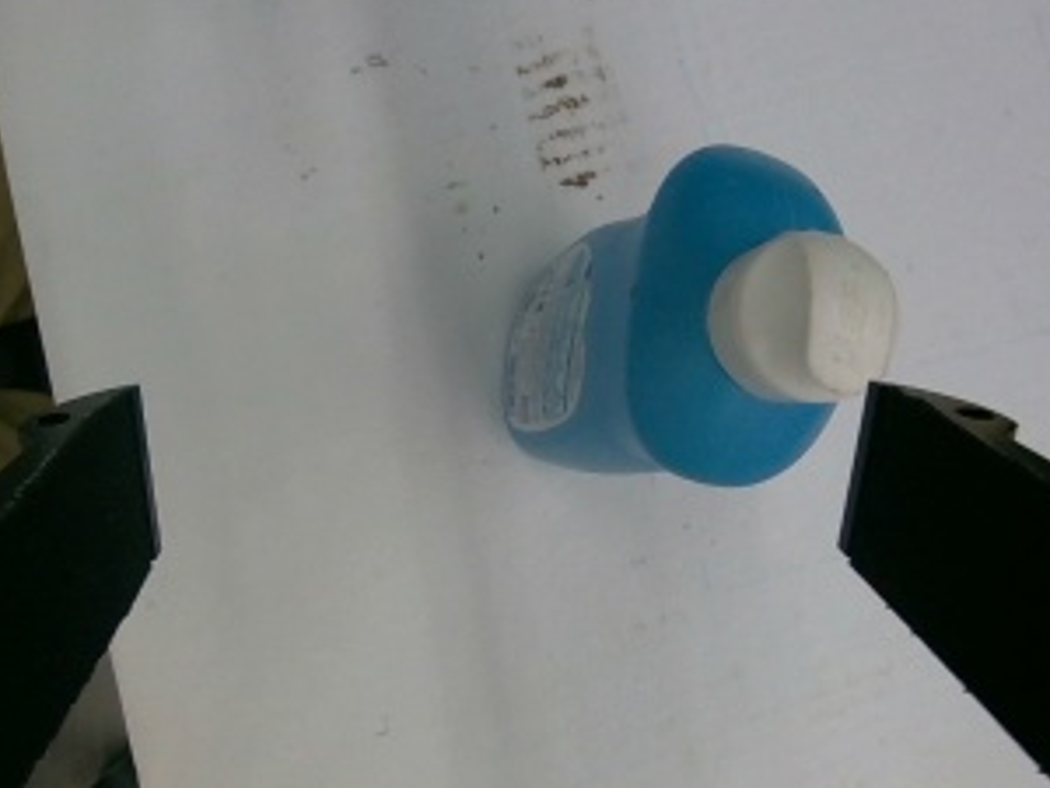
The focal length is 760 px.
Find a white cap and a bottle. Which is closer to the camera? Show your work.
White cap: at (806, 292), depth ≈ 13.5 cm
Bottle: at (701, 327), depth ≈ 15.7 cm
Comparison: 13.5 < 15.7
Closer: white cap
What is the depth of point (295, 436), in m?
0.316
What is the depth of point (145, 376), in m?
0.313
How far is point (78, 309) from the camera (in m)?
0.313
